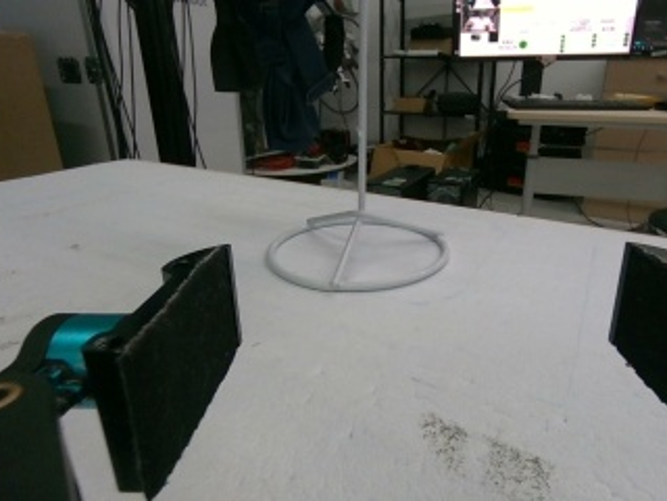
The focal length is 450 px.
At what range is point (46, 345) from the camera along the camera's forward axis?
0.073 m

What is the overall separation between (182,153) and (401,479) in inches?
46.90

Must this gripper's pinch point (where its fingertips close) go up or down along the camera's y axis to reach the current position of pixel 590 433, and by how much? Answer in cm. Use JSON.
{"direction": "down", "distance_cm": 6.6}

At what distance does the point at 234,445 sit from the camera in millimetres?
176

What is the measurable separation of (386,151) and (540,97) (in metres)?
1.057

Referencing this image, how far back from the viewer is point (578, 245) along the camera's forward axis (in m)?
0.342

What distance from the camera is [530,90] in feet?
5.443

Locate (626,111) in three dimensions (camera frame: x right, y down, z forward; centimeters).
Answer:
(88.8, -42.1, 128.7)

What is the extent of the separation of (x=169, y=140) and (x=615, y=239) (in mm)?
1101

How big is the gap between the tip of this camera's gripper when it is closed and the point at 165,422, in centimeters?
6.3

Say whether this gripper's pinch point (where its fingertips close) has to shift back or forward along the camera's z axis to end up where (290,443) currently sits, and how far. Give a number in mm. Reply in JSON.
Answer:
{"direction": "forward", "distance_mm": 64}

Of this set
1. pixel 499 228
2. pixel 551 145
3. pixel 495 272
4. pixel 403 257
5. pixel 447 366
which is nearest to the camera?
pixel 447 366

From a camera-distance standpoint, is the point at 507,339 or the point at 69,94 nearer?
the point at 507,339

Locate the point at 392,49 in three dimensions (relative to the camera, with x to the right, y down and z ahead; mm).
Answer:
(417, -1396, 3107)

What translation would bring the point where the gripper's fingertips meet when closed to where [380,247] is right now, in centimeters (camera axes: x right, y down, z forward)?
(1.8, -0.9, 24.5)

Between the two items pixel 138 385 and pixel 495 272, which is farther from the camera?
pixel 495 272

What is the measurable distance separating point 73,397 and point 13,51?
6.236ft

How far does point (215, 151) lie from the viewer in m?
2.138

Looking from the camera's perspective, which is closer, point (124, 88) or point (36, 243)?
point (36, 243)

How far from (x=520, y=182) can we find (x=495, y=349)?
8.799ft

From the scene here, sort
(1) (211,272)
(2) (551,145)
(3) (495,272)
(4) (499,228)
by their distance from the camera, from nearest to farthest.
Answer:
(1) (211,272), (3) (495,272), (4) (499,228), (2) (551,145)

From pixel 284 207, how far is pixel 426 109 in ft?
8.680

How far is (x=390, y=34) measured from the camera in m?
3.092

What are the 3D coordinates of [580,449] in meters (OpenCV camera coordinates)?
(0.093, 0.075, 0.161)

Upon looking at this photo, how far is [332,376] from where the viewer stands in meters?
0.211

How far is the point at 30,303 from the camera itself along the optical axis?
29.2cm

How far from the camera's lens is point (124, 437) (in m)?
0.065
